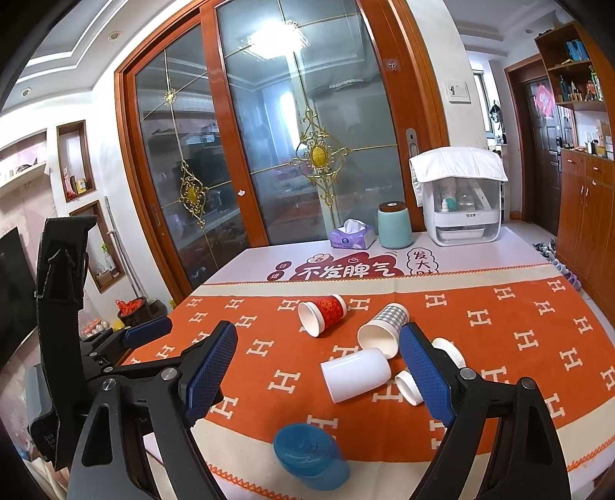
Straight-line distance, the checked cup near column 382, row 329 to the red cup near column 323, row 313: 129mm.
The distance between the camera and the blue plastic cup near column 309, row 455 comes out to 163mm.
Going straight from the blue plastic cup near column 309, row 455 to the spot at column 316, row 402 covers 166mm.
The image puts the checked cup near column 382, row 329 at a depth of 356mm.
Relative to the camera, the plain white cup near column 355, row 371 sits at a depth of 306mm.
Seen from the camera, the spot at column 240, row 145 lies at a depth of 871mm.
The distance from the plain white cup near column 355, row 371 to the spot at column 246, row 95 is 1047mm.
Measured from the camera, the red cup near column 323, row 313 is 445mm away.
